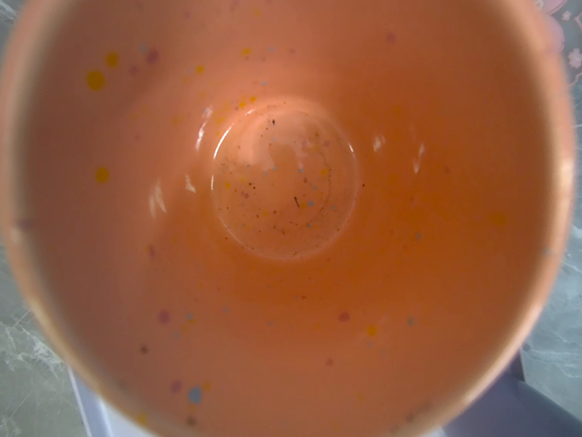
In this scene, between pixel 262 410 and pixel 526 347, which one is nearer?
pixel 262 410

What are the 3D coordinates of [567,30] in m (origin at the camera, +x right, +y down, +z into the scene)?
(0.248, -0.158, 0.219)

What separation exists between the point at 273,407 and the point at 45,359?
27.7 centimetres

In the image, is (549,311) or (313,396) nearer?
(313,396)

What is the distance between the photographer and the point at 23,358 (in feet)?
0.696

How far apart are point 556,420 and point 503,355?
0.707 ft

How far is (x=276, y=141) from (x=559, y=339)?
12.92 inches

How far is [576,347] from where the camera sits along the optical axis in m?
0.242

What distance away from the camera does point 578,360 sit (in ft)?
0.798

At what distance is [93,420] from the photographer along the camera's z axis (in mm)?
212

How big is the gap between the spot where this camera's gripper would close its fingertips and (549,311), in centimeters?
28.9

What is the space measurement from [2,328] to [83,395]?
89 millimetres

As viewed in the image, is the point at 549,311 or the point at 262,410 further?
the point at 549,311

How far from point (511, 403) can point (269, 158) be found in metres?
0.247

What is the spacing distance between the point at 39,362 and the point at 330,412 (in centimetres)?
29.1

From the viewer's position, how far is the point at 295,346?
6.6cm

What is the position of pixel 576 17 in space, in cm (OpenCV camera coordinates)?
(25.6, -16.8, 21.9)

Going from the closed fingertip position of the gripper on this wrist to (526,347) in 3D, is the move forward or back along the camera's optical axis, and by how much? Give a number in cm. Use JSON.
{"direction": "forward", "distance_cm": 14.3}

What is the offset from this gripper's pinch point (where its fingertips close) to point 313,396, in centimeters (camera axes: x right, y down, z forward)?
(0.6, -1.2, -4.1)

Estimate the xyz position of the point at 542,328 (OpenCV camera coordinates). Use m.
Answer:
(0.242, 0.099, 0.239)

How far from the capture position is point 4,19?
0.192 meters

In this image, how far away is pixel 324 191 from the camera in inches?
4.71

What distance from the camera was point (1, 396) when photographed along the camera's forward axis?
0.213 metres

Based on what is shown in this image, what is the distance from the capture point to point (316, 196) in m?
0.120
